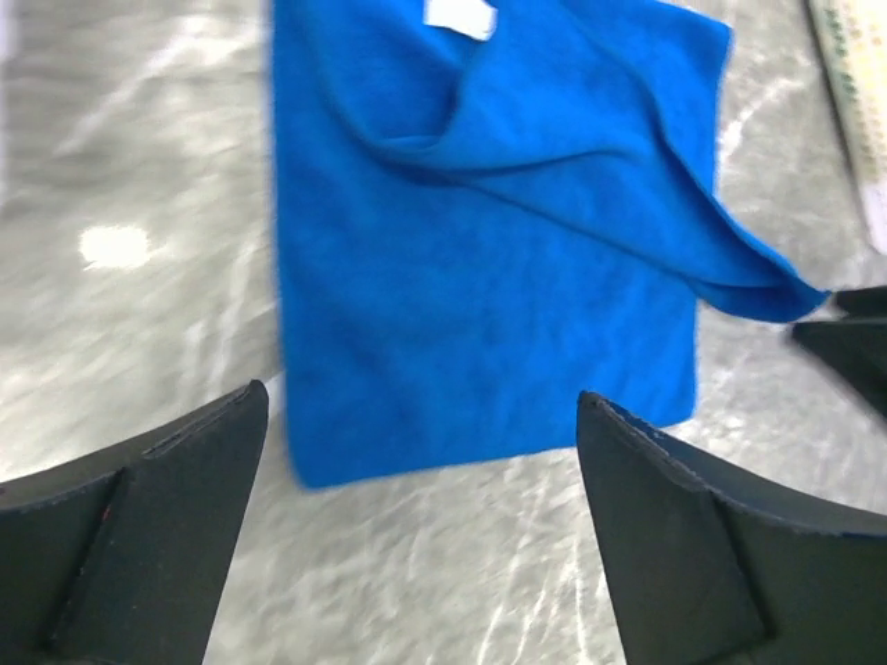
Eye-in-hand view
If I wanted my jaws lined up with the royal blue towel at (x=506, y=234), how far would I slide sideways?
1.6 inches right
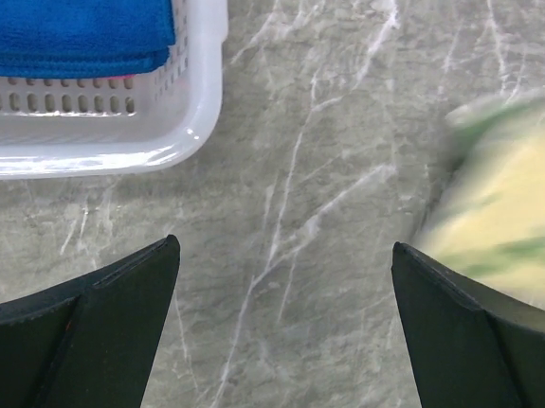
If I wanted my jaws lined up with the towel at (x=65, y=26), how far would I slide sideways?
4.0 inches left
